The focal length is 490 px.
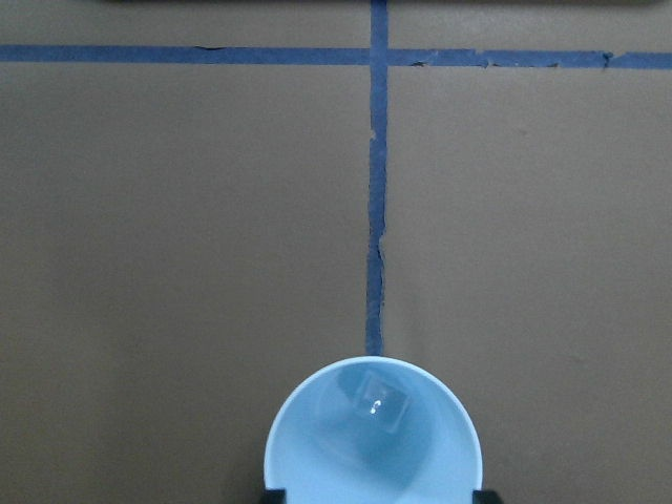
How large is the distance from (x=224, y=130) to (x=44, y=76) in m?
0.106

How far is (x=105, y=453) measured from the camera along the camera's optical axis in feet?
0.829

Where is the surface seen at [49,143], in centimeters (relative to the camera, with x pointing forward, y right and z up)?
(26.7, -15.9, 5.9)

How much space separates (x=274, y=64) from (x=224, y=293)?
12.9cm

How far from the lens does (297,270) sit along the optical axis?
0.854 ft

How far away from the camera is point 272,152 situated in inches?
10.47

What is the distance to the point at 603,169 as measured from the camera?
0.864 ft

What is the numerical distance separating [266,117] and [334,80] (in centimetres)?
4.3

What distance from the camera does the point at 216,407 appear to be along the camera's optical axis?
0.254 meters

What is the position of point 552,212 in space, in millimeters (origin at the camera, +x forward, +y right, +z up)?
(262, 116, 20)

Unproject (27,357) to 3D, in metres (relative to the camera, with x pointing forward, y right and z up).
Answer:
(0.257, -0.165, -0.057)

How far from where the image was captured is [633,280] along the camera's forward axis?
258mm

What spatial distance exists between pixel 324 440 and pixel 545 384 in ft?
0.388

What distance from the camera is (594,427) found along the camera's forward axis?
0.252 metres

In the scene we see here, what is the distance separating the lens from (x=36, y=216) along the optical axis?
264mm

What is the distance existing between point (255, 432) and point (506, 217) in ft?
0.574

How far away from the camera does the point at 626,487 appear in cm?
24.9

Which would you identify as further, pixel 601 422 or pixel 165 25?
pixel 165 25

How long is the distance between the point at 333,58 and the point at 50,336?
0.215m
